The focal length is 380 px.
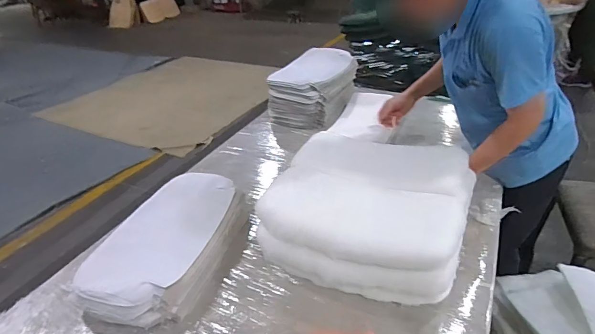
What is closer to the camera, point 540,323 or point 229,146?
point 540,323

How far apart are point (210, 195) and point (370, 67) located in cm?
199.5

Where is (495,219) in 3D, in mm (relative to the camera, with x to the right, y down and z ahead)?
(544, 143, 1045)

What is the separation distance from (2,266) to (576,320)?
2608 mm

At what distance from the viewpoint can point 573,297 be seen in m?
1.094

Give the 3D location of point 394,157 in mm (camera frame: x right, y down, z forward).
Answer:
(266, -27, 1048)

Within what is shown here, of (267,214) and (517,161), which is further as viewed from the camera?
(517,161)

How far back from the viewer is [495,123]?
41.31 inches

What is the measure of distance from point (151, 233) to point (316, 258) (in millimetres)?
472

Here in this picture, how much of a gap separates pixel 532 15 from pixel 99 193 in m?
2.545

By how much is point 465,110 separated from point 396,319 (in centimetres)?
64.6

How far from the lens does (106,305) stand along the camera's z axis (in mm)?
804

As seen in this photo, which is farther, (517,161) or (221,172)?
(221,172)

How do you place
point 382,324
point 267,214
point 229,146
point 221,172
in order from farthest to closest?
1. point 229,146
2. point 221,172
3. point 267,214
4. point 382,324

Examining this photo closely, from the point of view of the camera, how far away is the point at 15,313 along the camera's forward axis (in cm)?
89.1

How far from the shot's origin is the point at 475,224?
3.348 ft

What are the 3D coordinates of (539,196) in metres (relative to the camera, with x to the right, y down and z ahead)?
(0.761, 0.092, 1.201)

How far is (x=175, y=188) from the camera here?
43.28 inches

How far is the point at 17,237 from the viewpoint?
230.8 centimetres

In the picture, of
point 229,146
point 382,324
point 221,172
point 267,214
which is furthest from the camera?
point 229,146

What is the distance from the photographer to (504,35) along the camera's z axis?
858mm

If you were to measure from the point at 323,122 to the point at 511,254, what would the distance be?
2.755ft

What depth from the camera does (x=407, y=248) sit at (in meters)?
0.767
